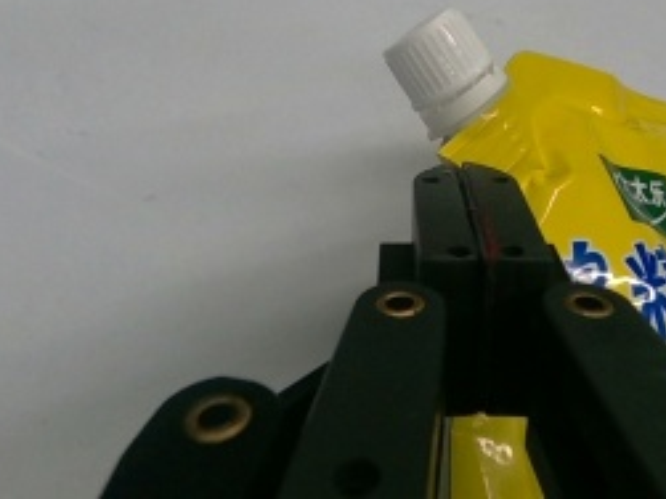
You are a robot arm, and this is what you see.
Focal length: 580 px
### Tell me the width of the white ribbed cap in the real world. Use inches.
0.7

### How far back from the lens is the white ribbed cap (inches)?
4.2

